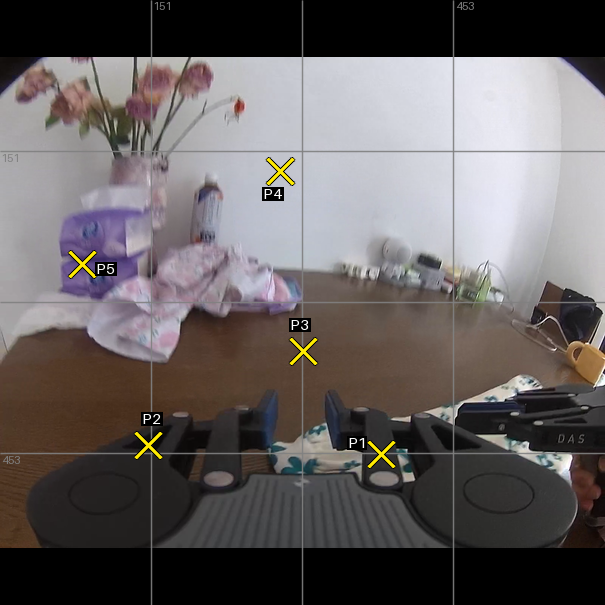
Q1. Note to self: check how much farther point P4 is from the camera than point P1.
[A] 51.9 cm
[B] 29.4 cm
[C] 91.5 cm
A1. A

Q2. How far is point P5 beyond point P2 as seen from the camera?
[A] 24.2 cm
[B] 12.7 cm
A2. A

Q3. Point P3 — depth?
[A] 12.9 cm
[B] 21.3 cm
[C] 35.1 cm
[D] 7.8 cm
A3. C

